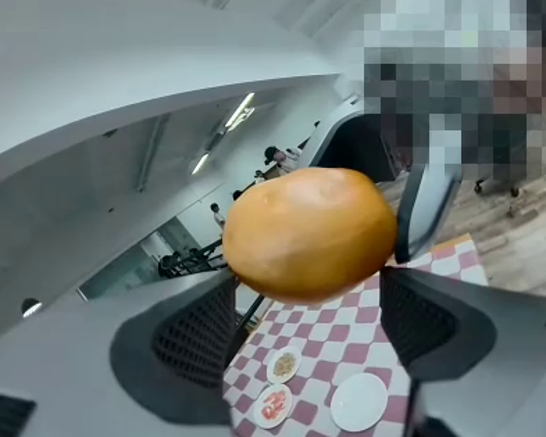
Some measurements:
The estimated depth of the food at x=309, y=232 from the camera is 0.07m.
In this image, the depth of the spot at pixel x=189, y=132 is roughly 4.83m.
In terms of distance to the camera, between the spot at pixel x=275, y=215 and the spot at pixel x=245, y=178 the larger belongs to the spot at pixel x=245, y=178.
